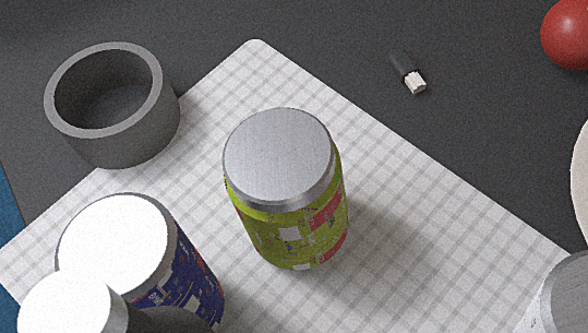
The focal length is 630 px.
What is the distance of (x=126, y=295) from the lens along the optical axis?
0.337 m

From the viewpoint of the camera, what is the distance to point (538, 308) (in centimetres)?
31.0

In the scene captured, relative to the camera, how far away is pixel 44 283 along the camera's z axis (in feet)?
0.736

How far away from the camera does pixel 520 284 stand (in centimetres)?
43.0

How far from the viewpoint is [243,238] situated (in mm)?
476

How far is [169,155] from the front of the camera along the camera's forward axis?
0.521 m

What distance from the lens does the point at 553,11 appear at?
48.4 centimetres

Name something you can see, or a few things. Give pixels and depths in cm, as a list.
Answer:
- plug (405, 69): 51.5 cm
- can (141, 256): 34.5 cm
